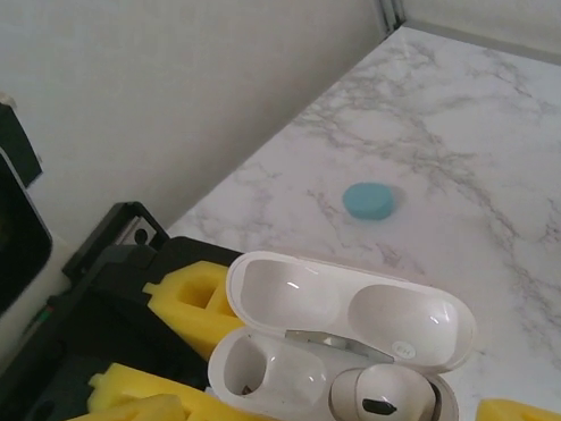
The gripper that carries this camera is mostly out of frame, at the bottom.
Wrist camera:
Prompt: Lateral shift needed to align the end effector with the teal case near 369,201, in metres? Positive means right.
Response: 0.045

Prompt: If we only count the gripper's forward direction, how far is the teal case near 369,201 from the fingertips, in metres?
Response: 0.417

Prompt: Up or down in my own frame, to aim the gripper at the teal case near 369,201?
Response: down

